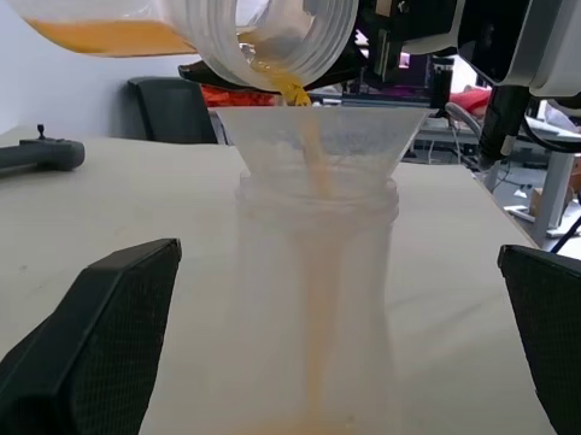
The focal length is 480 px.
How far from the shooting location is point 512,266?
0.316 feet

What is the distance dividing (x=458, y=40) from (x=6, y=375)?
0.598 ft

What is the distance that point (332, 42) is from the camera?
158mm

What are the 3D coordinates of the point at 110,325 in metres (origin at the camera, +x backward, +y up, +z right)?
(-0.067, -0.015, -0.025)

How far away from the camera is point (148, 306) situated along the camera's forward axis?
3.23 inches

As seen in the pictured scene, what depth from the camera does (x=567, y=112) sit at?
0.294 metres

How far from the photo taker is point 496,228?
0.507 m

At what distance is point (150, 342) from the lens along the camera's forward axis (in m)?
0.082

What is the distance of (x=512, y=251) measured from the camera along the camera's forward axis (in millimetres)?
96

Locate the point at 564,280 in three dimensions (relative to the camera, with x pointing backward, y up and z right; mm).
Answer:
(-76, -10, 45)

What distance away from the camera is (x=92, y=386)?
0.061m

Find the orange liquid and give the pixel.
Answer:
(315, 159)

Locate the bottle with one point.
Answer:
(315, 334)

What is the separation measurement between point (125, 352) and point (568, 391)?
6.9 cm

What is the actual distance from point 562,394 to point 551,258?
0.023 m
